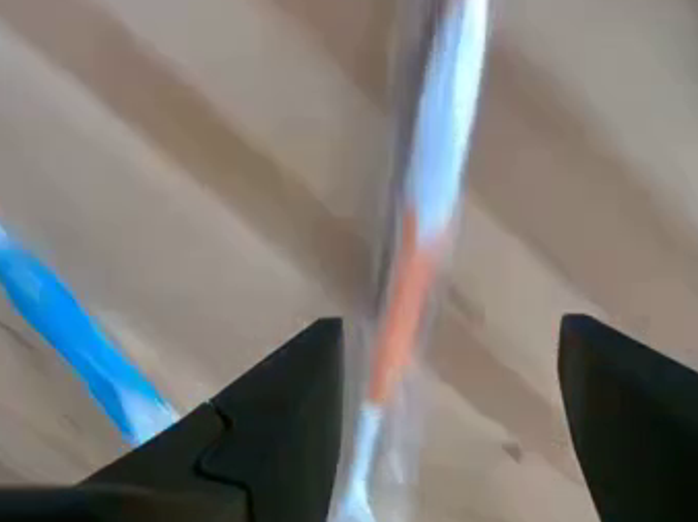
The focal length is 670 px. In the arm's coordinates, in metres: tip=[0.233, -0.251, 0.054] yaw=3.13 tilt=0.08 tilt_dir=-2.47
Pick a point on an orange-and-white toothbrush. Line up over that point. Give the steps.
Orange-and-white toothbrush: pixel (424, 207)
Where the gripper would land: (423, 216)
Gap right in the picture: about 0.000 m
Gap up in the picture: about 0.003 m
Picture right, in the arm's axes = (cos(yaw), sin(yaw)) = (cos(3.13), sin(3.13)) = (-1.000, 0.012)
Picture up, in the arm's axes = (-sin(yaw), cos(yaw)) = (-0.012, -1.000)
Move = gap right * picture right + gap up * picture up = 0.000 * (-1.000, 0.012) + 0.003 * (-0.012, -1.000) = (0.000, -0.003) m
New position = tip + move = (0.233, -0.251) + (0.000, -0.003) = (0.233, -0.254) m
Length of the move = sqrt(0.000^2 + (-0.003)^2) = 0.003 m
Lined up already (within 0.02 m)? 0.003 < 0.02, so yes
